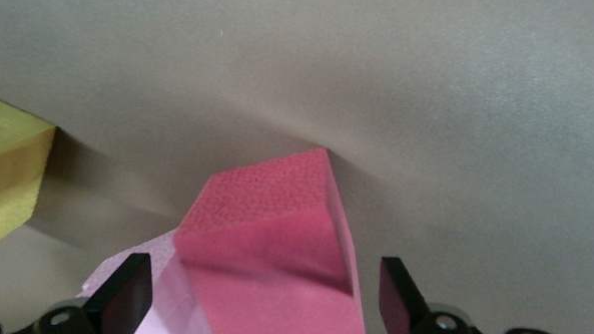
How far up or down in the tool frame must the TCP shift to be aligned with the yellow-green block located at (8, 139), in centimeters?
Up 5.7 centimeters.
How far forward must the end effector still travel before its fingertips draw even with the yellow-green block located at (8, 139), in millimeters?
12 millimeters.
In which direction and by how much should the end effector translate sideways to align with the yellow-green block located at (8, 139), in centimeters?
Left 11.6 centimeters.
